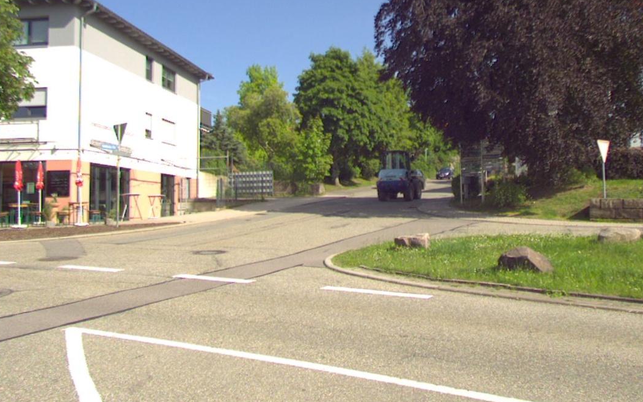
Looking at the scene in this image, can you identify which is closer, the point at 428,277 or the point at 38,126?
the point at 428,277

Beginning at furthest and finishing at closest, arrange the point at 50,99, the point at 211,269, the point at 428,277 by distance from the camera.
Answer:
the point at 50,99
the point at 211,269
the point at 428,277

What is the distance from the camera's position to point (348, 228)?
20939 mm

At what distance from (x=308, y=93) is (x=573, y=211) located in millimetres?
29584

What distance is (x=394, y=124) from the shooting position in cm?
5192

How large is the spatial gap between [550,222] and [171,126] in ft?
69.8

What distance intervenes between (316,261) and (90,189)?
15626 millimetres

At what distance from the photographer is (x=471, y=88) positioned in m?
20.4

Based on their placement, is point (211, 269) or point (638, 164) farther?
point (638, 164)

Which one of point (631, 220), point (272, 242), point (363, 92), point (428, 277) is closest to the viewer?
point (428, 277)

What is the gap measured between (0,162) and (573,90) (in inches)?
902

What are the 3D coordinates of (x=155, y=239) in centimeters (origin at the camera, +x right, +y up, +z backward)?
(-513, -115, -1915)

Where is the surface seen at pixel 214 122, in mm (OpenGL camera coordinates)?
(-7607, 5478, -43605)

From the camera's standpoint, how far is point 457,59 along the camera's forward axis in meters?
24.2

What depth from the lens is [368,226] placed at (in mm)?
21277

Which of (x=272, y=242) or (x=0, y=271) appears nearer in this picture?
(x=0, y=271)

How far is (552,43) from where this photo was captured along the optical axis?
20.6 meters

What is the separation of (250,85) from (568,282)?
66518 mm

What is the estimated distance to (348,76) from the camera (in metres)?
49.2

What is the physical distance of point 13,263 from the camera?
13779 millimetres

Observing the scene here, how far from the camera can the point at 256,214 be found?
93.3ft

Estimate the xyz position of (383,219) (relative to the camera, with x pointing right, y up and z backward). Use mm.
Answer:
(2528, -695, -24526)

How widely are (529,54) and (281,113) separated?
88.1ft
